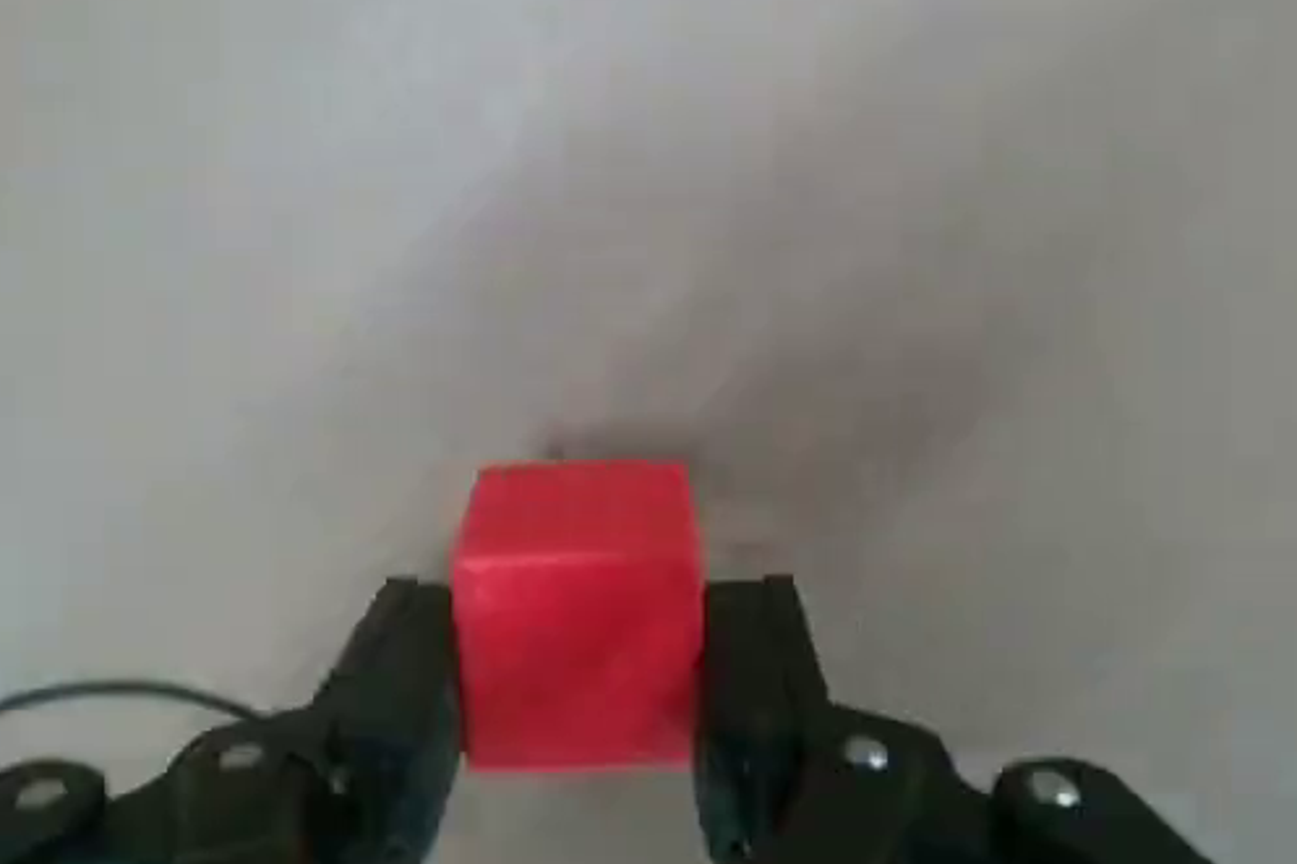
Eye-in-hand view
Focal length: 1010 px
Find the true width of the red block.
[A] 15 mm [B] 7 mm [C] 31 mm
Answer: C
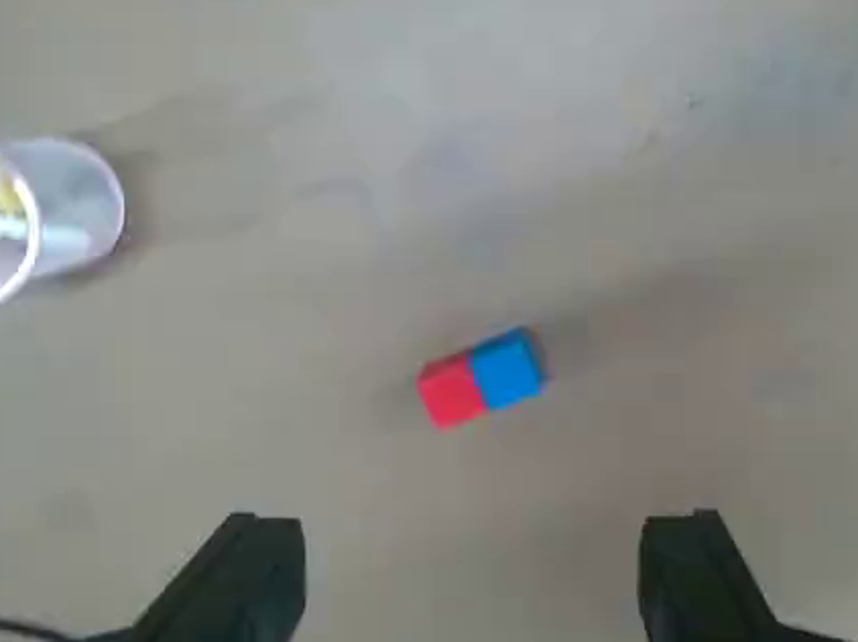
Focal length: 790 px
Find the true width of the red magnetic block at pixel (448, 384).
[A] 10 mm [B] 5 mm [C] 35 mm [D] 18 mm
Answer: C
